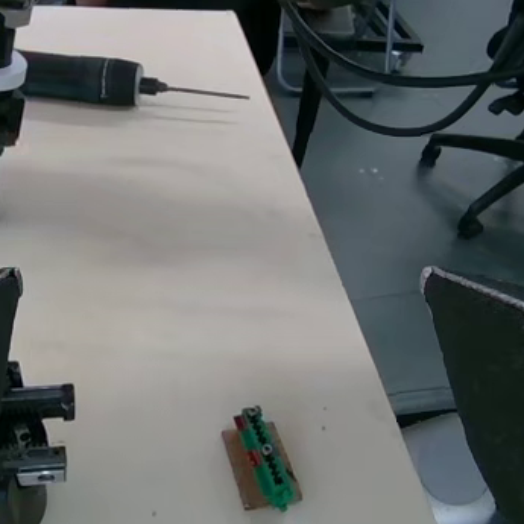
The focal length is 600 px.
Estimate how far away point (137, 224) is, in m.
0.41
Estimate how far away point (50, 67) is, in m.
0.50
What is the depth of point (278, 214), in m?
0.42
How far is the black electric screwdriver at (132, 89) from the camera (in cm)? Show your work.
True span: about 3.7 cm
Edge pixels: (131, 107), (136, 63)
Span in pixels = sqrt((136 - 131)^2 + (107 - 63)^2) = 44 px
Distance = focal length * true span / span in pixels = 600 * 3.7 / 44 = 50.5 cm
